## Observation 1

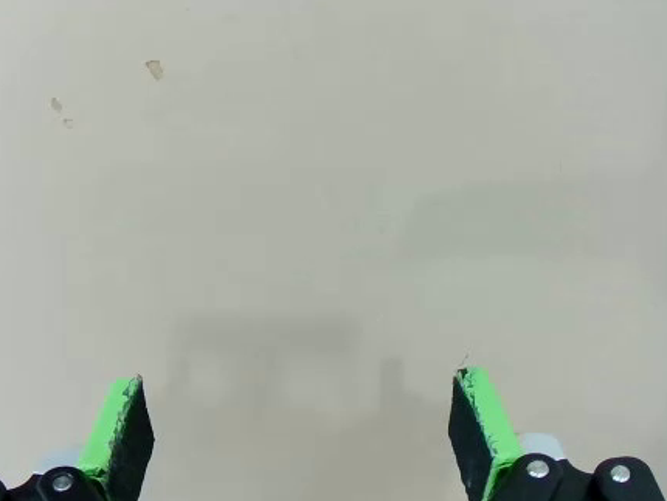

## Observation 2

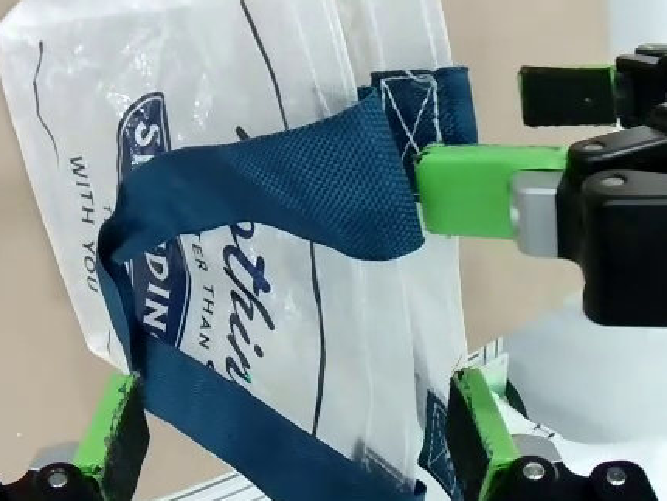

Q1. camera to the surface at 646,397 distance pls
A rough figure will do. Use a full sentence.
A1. Seen from the camera, the surface at 646,397 lies at a depth of 91 centimetres.

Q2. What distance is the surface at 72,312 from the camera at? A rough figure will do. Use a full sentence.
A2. Measured from the camera, the surface at 72,312 is 38 centimetres away.

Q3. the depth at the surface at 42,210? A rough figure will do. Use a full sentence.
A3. From the lens, the surface at 42,210 is about 34 centimetres away.

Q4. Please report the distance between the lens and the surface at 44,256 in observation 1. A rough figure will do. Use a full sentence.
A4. From the lens, the surface at 44,256 in observation 1 is about 26 centimetres away.

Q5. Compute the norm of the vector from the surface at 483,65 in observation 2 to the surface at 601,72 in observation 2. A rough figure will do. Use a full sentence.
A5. The segment joining the surface at 483,65 in observation 2 and the surface at 601,72 in observation 2 has a length of 44 centimetres.

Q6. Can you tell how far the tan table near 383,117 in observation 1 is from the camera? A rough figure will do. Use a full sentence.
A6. The range from the camera to the tan table near 383,117 in observation 1 is 26 centimetres.

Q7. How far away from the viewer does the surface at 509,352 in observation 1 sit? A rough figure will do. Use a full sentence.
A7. The surface at 509,352 in observation 1 is at a depth of 25 centimetres.

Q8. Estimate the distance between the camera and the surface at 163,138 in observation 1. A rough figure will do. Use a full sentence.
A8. The distance between the camera and the surface at 163,138 in observation 1 comes out to 26 centimetres.

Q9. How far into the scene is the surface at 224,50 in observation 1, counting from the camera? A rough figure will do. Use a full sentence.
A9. The camera depth at the surface at 224,50 in observation 1 is 27 centimetres.

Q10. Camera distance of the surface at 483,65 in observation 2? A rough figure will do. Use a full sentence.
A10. The distance between the camera and the surface at 483,65 in observation 2 comes out to 56 centimetres.

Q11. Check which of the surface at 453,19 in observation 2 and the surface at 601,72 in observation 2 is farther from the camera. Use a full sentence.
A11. Of the surface at 453,19 in observation 2 and the surface at 601,72 in observation 2, the one farther from the camera is the surface at 453,19 in observation 2.

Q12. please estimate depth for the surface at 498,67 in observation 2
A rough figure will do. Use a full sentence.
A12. Along the camera's viewing axis, the surface at 498,67 in observation 2 is 57 centimetres out.

